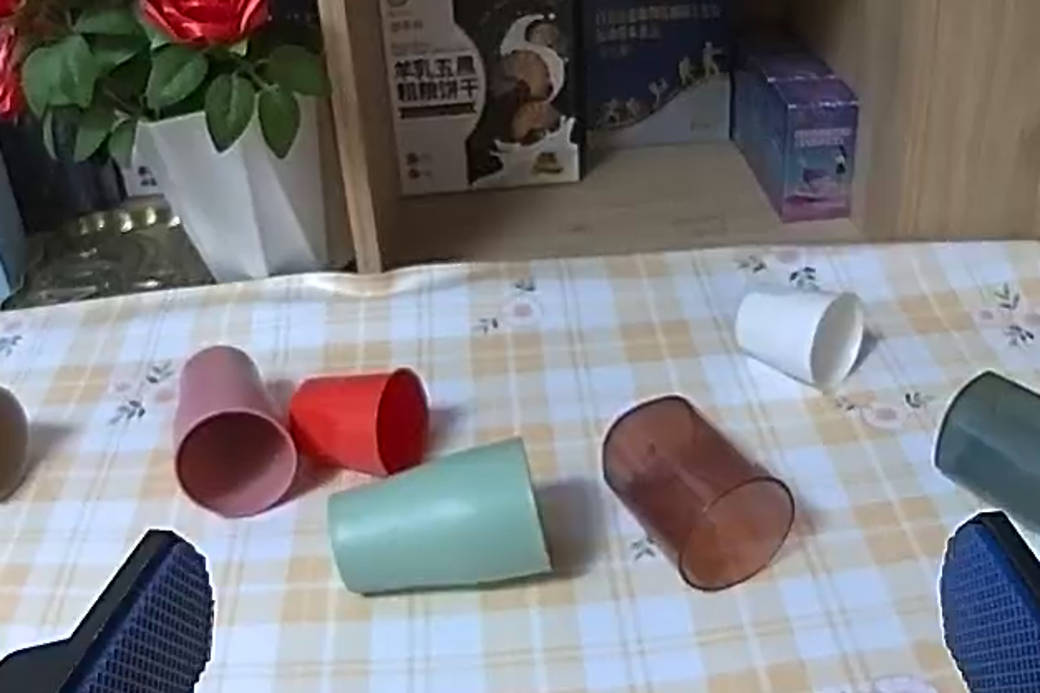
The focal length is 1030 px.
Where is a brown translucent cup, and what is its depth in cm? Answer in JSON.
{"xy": [699, 494], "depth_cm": 48.4}
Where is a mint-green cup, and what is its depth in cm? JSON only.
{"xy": [440, 524], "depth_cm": 48.7}
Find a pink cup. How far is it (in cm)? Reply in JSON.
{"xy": [238, 458], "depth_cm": 58.8}
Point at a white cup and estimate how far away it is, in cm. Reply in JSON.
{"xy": [810, 337], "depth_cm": 62.5}
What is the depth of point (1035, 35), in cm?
72.1
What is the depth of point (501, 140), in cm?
95.2
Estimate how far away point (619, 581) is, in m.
0.52
